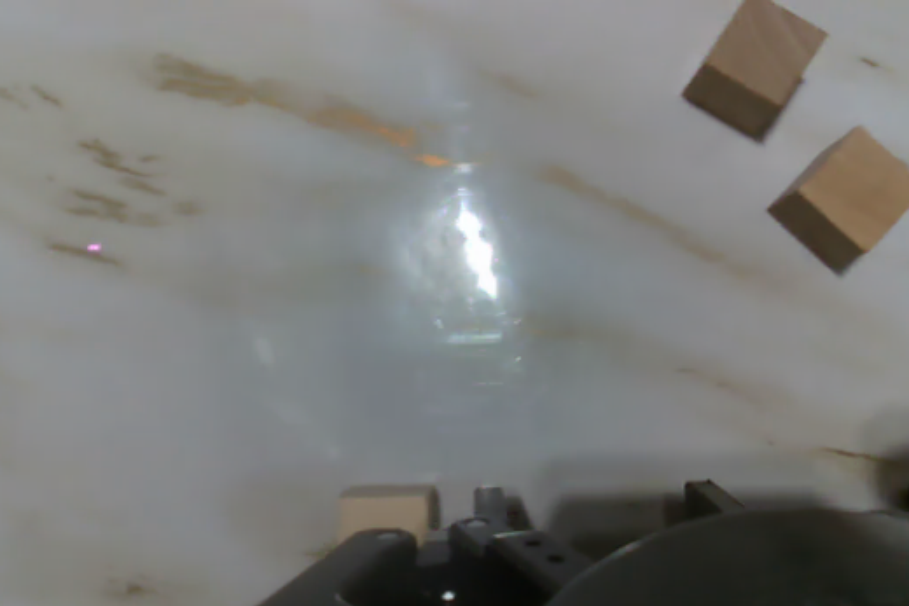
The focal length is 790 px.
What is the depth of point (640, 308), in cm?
28.3
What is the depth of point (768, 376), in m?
0.279
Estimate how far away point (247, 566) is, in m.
0.283
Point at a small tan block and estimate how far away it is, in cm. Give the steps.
Pixel: (743, 84)
Edges: (717, 43), (794, 88)
Apparent size = √((794 − 717)² + (88 − 43)²) = 89 px
Actual size ≈ 2.9 cm
Depth = focal length × actual size ÷ apparent size = 790 × 2.9 ÷ 89 = 25.7 cm
